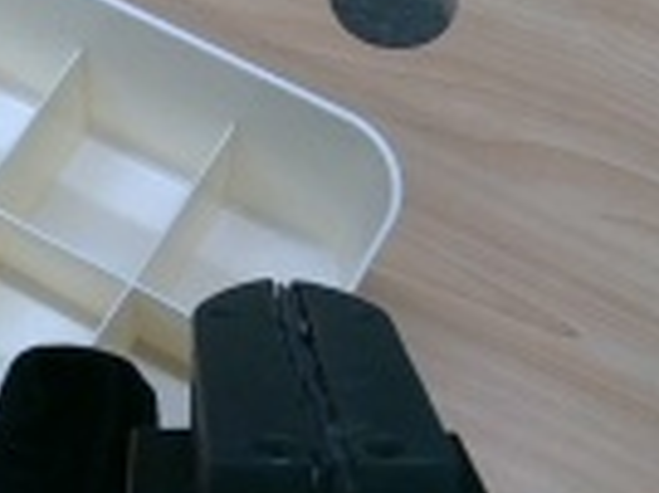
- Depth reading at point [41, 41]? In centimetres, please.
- 35 centimeters
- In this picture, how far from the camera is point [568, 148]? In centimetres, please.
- 40 centimeters
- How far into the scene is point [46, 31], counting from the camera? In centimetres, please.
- 34 centimeters
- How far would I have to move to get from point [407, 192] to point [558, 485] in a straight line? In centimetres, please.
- 11 centimeters
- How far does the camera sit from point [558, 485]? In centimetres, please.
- 35 centimeters
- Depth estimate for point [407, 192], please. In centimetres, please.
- 39 centimeters
